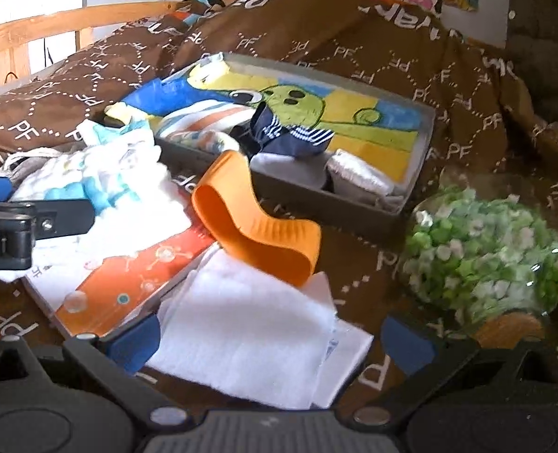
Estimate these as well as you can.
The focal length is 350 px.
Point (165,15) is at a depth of 31 inches.
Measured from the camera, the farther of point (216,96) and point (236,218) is point (216,96).
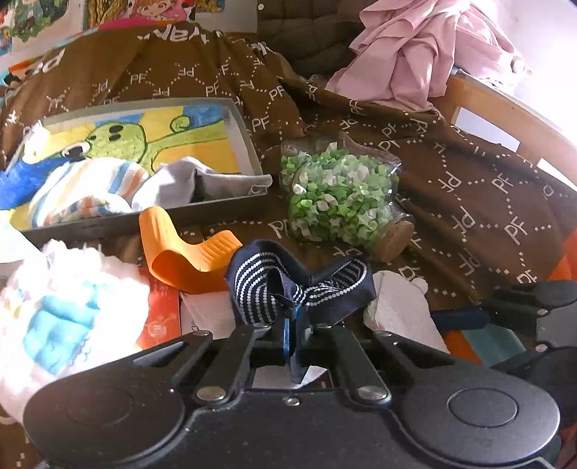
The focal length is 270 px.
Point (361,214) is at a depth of 10 inches.
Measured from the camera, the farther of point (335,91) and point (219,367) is point (335,91).
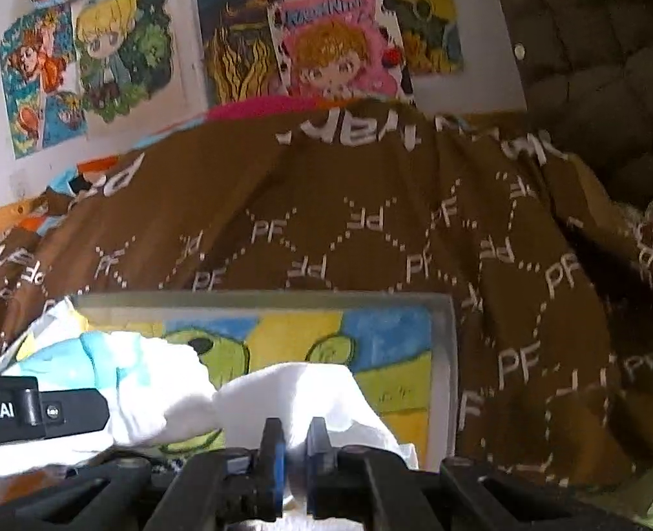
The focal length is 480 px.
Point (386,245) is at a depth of 16 inches.
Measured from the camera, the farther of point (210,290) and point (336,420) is point (210,290).
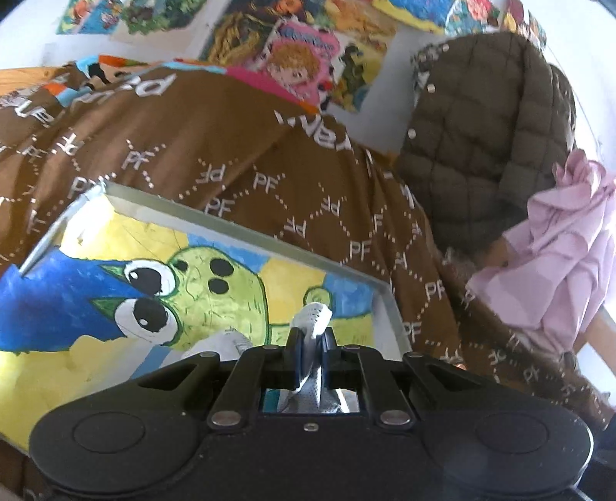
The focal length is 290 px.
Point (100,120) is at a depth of 10 inches.
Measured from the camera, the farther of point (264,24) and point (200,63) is point (264,24).
